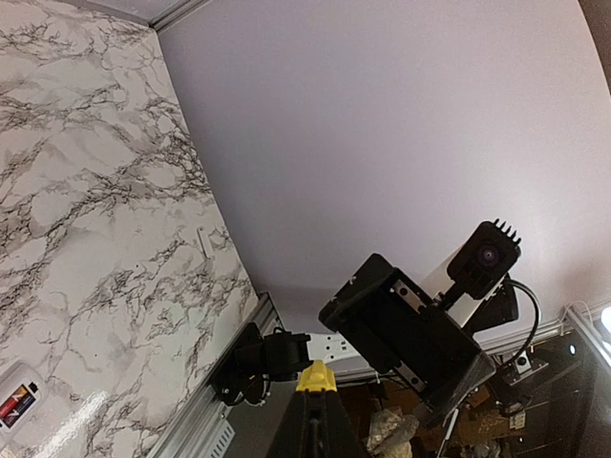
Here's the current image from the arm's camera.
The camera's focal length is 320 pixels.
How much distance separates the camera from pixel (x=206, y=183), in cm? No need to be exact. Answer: Pixel (x=206, y=183) appears at a camera distance of 67 centimeters.
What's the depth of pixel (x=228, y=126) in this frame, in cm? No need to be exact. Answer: From where the picture was taken, pixel (x=228, y=126) is about 67 centimeters away.
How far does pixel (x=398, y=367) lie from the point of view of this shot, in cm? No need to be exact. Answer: The estimated depth of pixel (x=398, y=367) from the camera is 23 centimeters.
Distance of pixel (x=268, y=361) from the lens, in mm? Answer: Relative to the camera, pixel (x=268, y=361) sits at a depth of 524 millimeters.
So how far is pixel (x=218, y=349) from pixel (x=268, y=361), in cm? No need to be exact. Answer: The Euclidean distance from pixel (x=218, y=349) to pixel (x=268, y=361) measures 10 centimeters.
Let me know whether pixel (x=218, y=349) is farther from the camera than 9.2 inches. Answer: yes
